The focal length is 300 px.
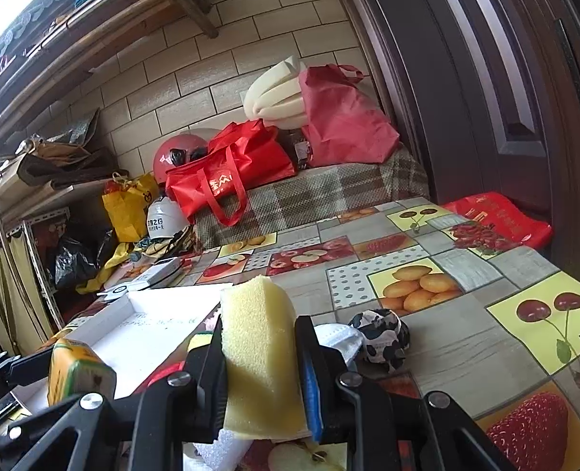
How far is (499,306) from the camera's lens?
0.796 feet

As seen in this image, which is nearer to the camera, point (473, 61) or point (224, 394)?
point (224, 394)

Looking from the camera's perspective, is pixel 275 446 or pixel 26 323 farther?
pixel 26 323

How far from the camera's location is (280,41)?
106.3 centimetres

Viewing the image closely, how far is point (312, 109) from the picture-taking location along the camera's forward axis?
0.808 meters

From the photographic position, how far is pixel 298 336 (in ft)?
0.320

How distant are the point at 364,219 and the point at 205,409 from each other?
25.40 inches

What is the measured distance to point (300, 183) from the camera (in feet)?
2.863

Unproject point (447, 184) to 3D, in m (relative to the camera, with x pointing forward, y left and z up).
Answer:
(0.797, -0.481, 0.157)

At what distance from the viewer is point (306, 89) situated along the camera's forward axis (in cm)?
79.4

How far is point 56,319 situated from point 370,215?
50.67 inches

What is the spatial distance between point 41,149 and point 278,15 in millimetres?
1116

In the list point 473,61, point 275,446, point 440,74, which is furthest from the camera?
point 440,74

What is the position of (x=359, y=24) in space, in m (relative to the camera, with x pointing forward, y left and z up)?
(0.853, -0.271, 0.767)

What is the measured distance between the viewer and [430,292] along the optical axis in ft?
1.047

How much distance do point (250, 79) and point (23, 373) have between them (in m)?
1.249

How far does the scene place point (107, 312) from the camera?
43.8cm

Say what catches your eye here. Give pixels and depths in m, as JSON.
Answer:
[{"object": "black-and-white spotted ball", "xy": [381, 337], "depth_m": 0.229}, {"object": "yellow sponge", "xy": [261, 354], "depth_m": 0.086}]
